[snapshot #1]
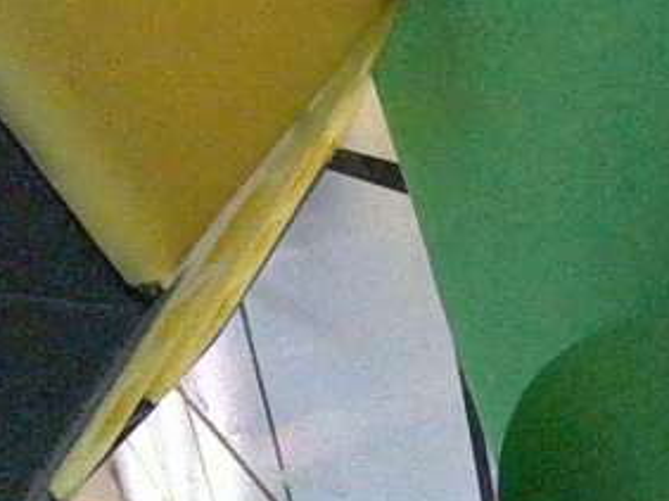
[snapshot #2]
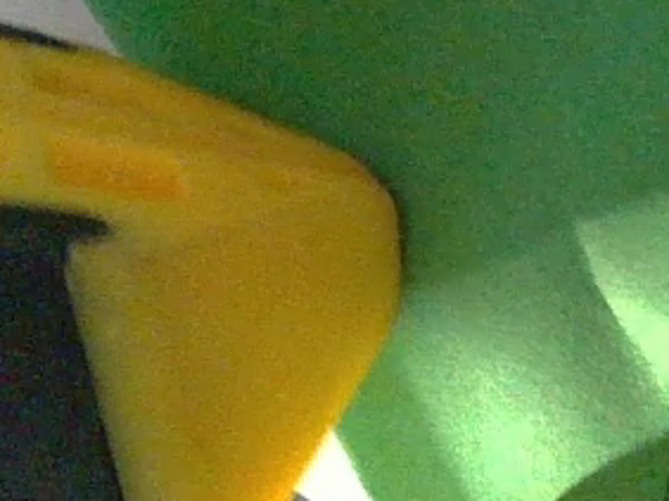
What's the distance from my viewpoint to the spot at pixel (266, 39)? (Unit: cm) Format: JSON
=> {"value_cm": 10.1}
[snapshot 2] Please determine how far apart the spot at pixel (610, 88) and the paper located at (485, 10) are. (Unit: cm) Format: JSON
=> {"value_cm": 1.4}
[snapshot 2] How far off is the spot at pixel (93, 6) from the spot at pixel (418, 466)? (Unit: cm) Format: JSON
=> {"value_cm": 6.9}
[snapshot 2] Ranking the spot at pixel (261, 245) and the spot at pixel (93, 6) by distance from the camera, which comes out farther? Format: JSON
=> {"value": "spot at pixel (93, 6)"}
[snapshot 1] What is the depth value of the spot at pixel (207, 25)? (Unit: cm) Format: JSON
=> {"value_cm": 8.2}
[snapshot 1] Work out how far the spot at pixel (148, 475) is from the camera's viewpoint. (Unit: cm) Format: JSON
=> {"value_cm": 49.2}
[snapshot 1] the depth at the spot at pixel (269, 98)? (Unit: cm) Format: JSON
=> {"value_cm": 8.3}
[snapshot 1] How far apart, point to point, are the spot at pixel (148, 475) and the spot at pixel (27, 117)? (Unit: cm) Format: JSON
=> {"value_cm": 44.0}
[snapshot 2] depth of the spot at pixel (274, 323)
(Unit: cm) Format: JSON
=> {"value_cm": 7.7}
